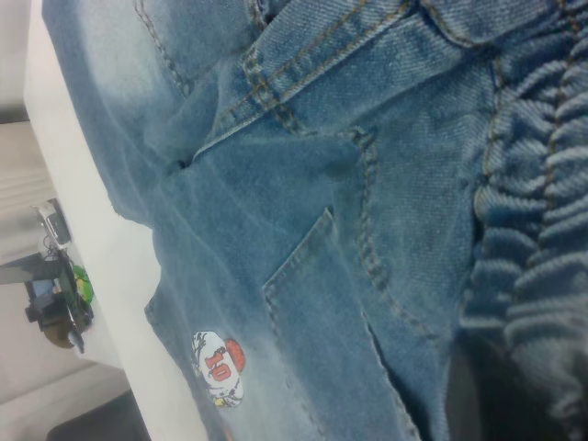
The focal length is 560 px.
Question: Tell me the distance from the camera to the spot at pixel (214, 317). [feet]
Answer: About 1.3 ft

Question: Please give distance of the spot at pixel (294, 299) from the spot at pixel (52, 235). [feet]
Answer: About 5.8 ft

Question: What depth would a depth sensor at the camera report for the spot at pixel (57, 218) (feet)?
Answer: About 6.0 ft

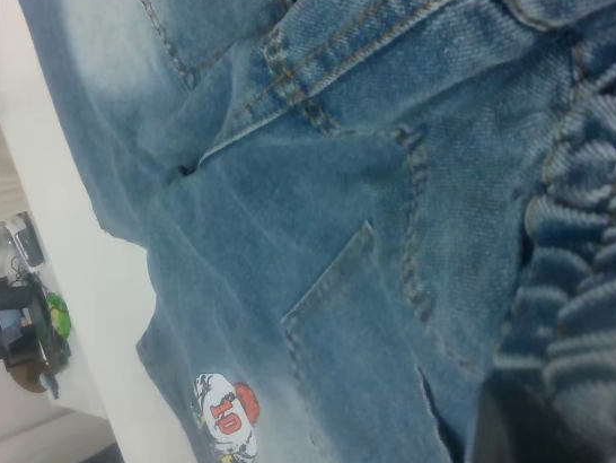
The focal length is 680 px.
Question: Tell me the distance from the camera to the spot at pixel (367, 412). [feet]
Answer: About 0.9 ft

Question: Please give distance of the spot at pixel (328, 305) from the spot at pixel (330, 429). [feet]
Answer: About 0.2 ft

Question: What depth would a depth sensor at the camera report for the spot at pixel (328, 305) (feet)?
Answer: About 0.9 ft

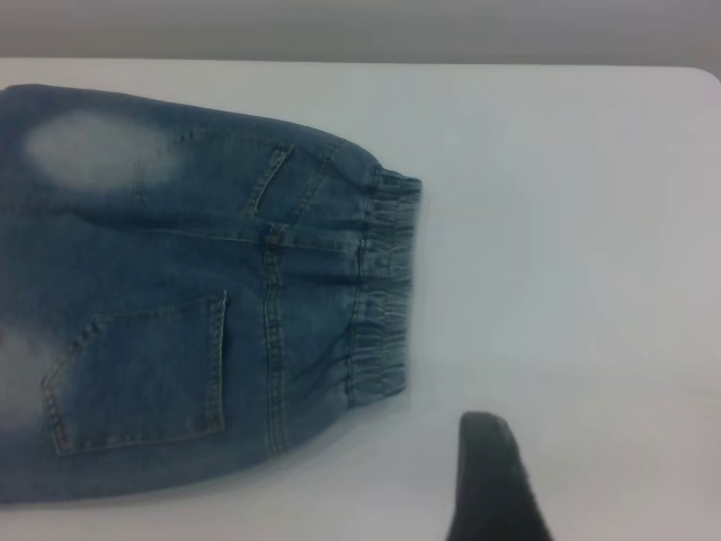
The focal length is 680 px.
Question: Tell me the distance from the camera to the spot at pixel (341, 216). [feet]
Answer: About 1.9 ft

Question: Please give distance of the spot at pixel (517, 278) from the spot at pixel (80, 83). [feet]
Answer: About 1.7 ft

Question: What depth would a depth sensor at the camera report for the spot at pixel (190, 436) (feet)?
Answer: About 1.5 ft

